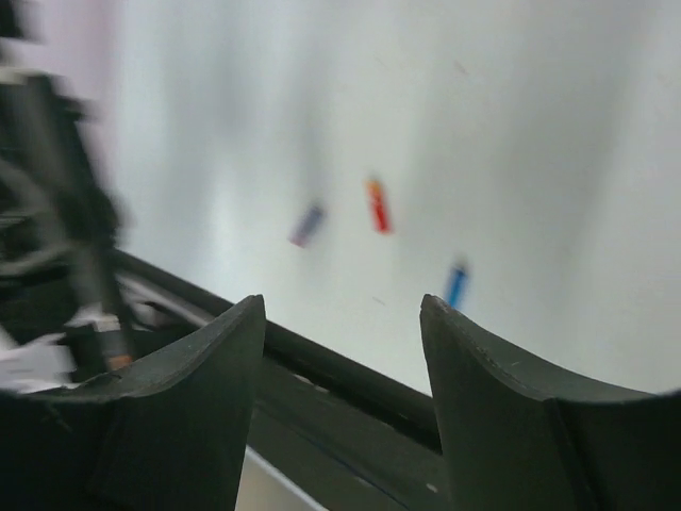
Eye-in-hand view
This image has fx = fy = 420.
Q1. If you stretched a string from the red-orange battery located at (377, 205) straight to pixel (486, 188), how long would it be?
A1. 9.0 cm

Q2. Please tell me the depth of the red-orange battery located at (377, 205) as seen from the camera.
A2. 34.3 cm

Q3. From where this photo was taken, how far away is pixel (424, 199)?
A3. 32.1 cm

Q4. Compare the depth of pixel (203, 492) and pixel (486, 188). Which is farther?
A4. pixel (486, 188)

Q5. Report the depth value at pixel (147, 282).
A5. 63.0 cm

